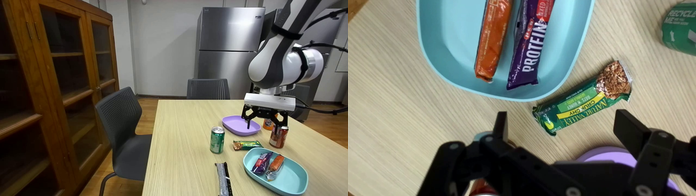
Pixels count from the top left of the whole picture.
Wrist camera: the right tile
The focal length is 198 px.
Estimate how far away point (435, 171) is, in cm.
8.7
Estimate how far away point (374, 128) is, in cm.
32.5
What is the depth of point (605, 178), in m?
0.083
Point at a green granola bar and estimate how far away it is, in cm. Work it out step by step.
Position in the image: (582, 103)
Edge pixels: (541, 126), (630, 74)
Apparent size = √((630 - 541)² + (126 - 74)²) = 103 px
Actual size ≈ 13.2 cm
Depth = focal length · actual size / apparent size = 198 · 13.2 / 103 = 25.4 cm
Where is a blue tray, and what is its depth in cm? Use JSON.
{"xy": [457, 35], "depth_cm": 25.5}
